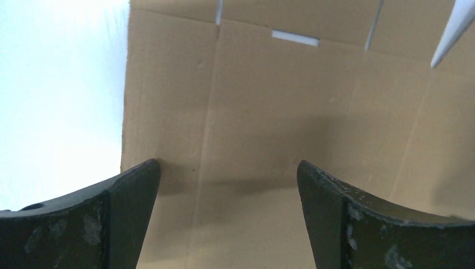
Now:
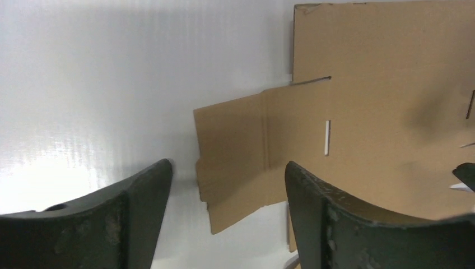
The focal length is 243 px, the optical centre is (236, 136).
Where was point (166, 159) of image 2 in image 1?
moved
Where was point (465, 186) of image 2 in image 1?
out of view
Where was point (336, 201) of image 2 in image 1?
on the gripper
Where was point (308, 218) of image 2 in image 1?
on the gripper
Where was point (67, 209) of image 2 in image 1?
on the gripper
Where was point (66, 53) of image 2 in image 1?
out of view
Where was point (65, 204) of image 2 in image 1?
on the gripper
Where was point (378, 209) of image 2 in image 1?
on the gripper
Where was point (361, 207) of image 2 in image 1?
on the gripper
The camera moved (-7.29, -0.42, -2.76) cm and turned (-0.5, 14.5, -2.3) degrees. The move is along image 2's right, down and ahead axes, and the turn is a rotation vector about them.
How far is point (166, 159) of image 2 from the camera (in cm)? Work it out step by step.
Same point in image 1: it moved, so can't triangulate
Depth by eye ≈ 14.6 cm
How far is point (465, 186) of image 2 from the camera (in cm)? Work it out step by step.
Same point in image 1: out of view, so can't triangulate
Depth by eye ≈ 27.6 cm
